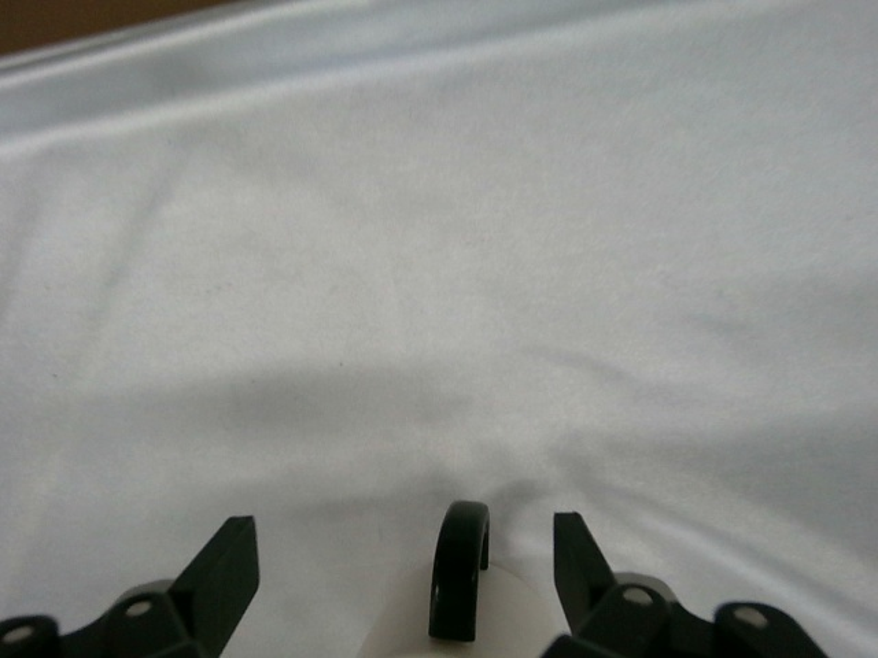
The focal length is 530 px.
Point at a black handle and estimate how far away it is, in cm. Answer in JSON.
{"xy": [458, 569], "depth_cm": 20.3}
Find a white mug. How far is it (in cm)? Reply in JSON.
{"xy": [409, 621], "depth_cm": 23.6}
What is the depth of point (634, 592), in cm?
10.7
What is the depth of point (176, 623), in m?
0.100
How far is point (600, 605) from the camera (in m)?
0.105
